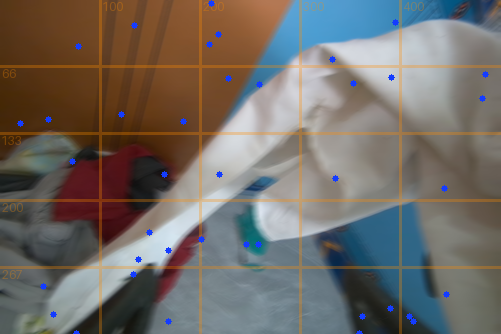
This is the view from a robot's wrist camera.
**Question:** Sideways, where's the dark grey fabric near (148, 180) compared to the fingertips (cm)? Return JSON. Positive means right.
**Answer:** {"right_cm": -23.2}

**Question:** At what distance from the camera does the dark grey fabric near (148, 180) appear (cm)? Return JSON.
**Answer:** {"answer_cm": 43.3}

